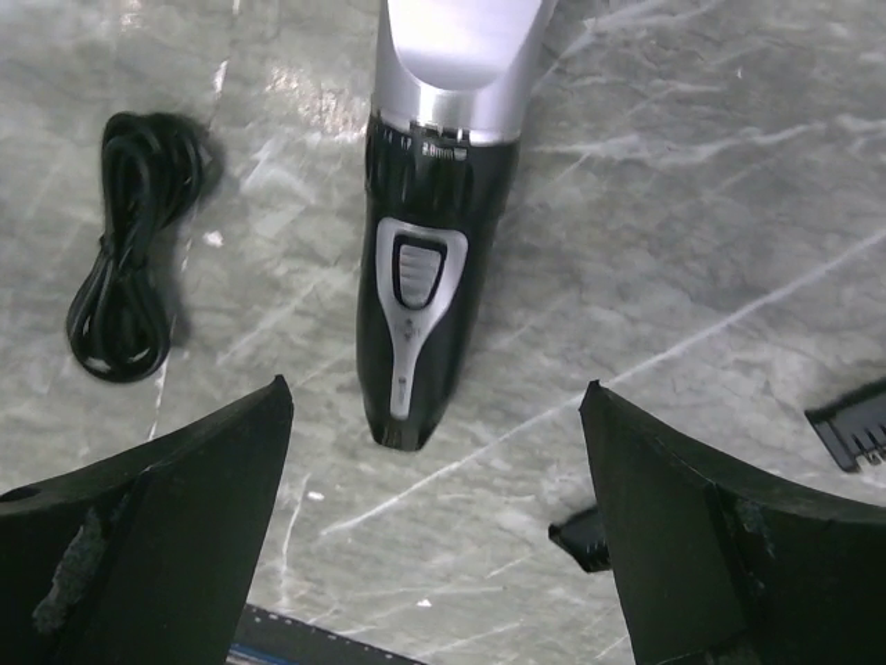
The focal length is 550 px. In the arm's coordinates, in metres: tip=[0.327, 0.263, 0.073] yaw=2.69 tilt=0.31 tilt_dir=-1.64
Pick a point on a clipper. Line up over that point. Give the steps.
Clipper: at (457, 61)
Spot straight below the gripper: (443, 359)
Gap right in the picture ≈ 0.004 m
Gap up in the picture ≈ 0.081 m
Picture right, in the arm's axes = (cos(yaw), sin(yaw)) = (cos(2.69), sin(2.69)) = (-0.900, 0.436)
Picture up, in the arm's axes = (-sin(yaw), cos(yaw)) = (-0.436, -0.900)
Move = gap right · picture right + gap up · picture up = 0.004 · (-0.900, 0.436) + 0.081 · (-0.436, -0.900) = (-0.039, -0.071) m
New position = tip + move = (0.327, 0.263) + (-0.039, -0.071) = (0.288, 0.192) m
Length of the move = √((-0.039)² + (-0.071)²) = 0.081 m
Lined up before the move (within 0.02 m)? 0.081 ≥ 0.02, so no
